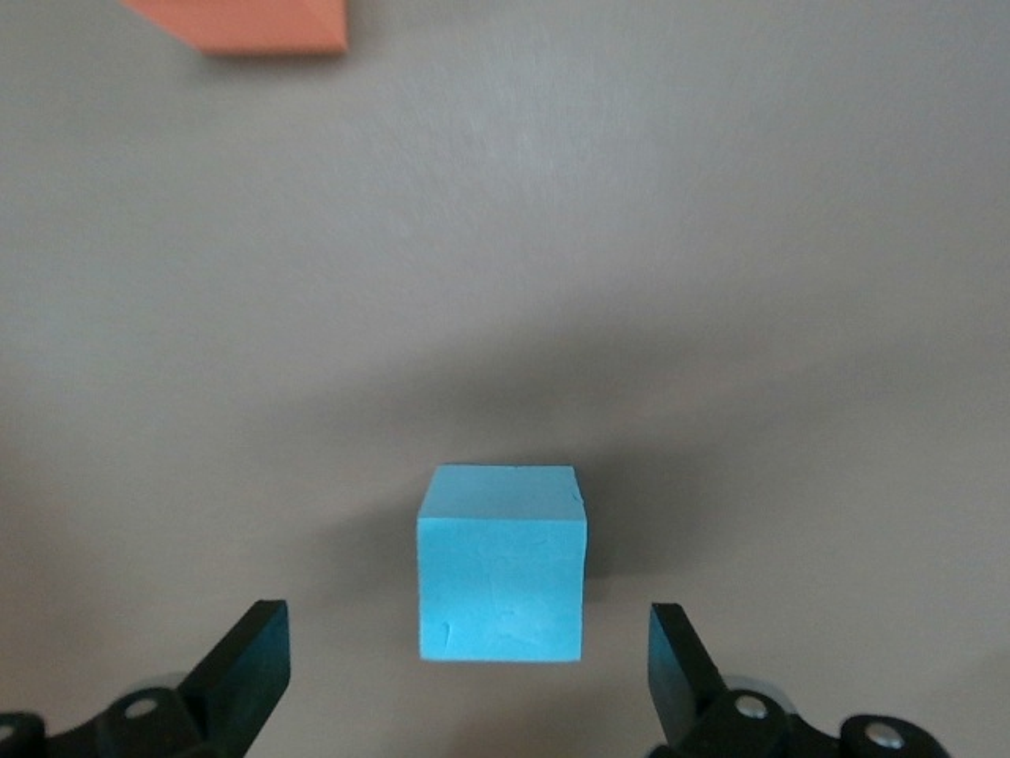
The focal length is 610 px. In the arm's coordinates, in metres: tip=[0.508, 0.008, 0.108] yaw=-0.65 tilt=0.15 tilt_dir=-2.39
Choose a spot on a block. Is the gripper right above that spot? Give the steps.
Block: at (499, 528)
Where the gripper would land: (483, 533)
Gap right in the picture ≈ 0.006 m
Gap up in the picture ≈ 0.002 m
Picture right, in the arm's axes = (cos(yaw), sin(yaw)) = (cos(-0.65), sin(-0.65)) = (0.796, -0.605)
Picture up, in the arm's axes = (-sin(yaw), cos(yaw)) = (0.605, 0.796)
Move = gap right × picture right + gap up × picture up = 0.006 × (0.796, -0.605) + 0.002 × (0.605, 0.796) = (0.006, -0.002) m
New position = tip + move = (0.508, 0.008) + (0.006, -0.002) = (0.514, 0.006) m
Length of the move = √(0.006² + (-0.002)²) = 0.006 m
Lined up (within 0.02 m)? 0.006 < 0.02, so yes
